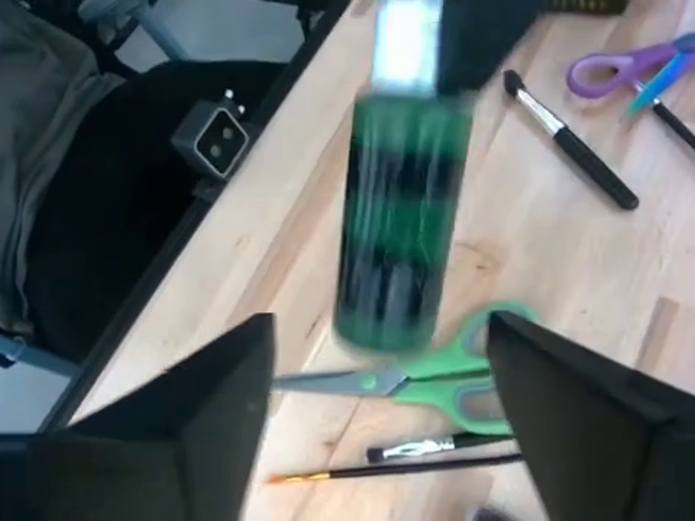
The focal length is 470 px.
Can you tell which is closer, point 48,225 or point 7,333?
point 48,225

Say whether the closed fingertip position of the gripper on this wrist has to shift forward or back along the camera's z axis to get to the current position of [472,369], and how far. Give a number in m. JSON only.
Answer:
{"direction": "forward", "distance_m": 0.163}

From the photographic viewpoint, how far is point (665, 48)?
32.6cm

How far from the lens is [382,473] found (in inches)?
10.55

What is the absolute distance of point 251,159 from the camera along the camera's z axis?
1.299ft

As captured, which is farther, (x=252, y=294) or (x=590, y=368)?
(x=252, y=294)

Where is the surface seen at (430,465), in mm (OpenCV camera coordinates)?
(46, 114, 264)

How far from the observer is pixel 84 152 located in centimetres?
66.2

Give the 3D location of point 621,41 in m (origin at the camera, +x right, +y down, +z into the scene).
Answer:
(0.206, -0.165, 0.350)

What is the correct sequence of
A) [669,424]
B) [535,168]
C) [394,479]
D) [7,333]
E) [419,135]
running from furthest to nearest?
[7,333] → [535,168] → [394,479] → [419,135] → [669,424]

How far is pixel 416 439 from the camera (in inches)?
10.80

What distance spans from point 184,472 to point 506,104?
1.164 feet

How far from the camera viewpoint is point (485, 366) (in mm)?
271

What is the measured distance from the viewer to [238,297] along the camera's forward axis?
0.345m

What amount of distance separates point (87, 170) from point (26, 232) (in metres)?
0.120

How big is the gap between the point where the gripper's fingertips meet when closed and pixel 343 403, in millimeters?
198

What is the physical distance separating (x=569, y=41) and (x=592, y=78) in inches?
1.73

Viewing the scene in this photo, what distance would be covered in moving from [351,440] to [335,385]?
34 millimetres

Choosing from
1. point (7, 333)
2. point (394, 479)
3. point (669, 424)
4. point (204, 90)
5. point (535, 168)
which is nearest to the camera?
point (669, 424)

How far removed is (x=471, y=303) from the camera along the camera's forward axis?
0.299 m

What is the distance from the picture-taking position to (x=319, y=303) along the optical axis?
1.071 ft

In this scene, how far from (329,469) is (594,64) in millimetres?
331

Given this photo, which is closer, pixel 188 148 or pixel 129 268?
pixel 188 148

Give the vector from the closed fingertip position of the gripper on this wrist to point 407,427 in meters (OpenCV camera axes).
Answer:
(0.024, 0.081, 0.169)

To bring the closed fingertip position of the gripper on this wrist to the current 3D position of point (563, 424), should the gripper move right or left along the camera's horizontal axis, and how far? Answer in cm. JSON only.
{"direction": "right", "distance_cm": 2.8}

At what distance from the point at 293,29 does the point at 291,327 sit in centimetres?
162.4

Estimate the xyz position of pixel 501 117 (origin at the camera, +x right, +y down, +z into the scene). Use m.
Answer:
(0.115, -0.106, 0.350)
